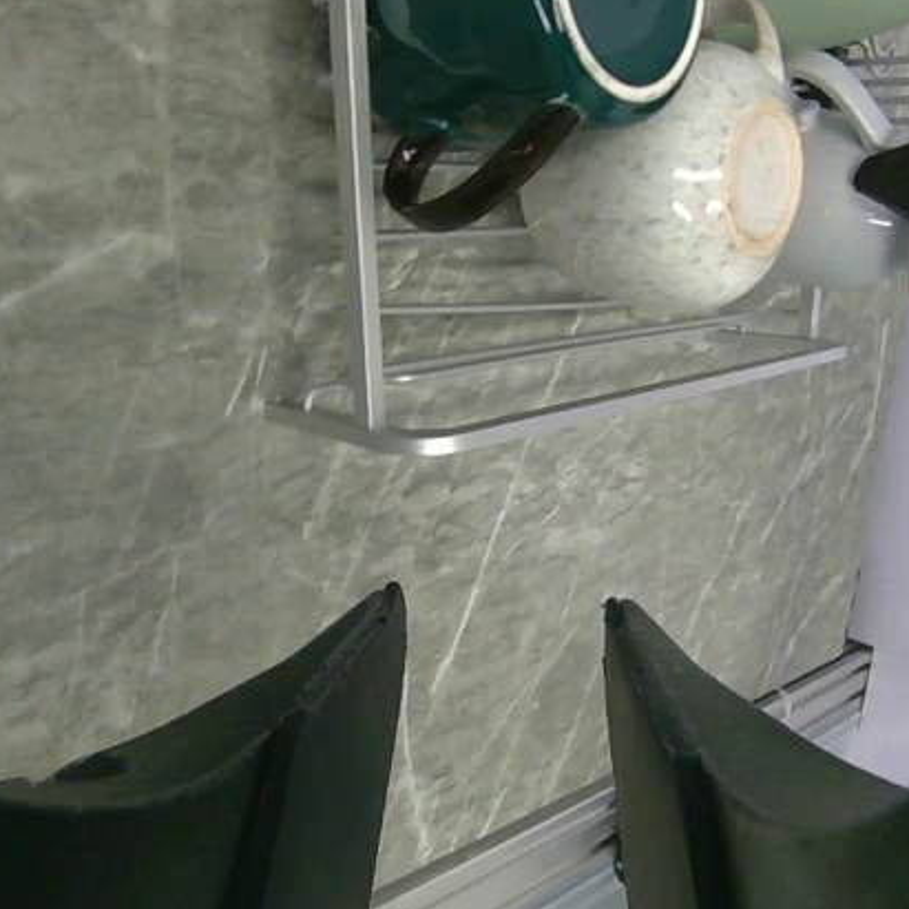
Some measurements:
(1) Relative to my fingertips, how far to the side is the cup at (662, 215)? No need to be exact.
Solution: 5 cm right
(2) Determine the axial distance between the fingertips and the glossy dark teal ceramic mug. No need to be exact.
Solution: 17 cm
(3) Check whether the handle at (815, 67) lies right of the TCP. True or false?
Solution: true
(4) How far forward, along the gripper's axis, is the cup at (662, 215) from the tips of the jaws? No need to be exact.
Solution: 18 cm
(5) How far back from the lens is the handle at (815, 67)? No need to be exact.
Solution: 35 cm
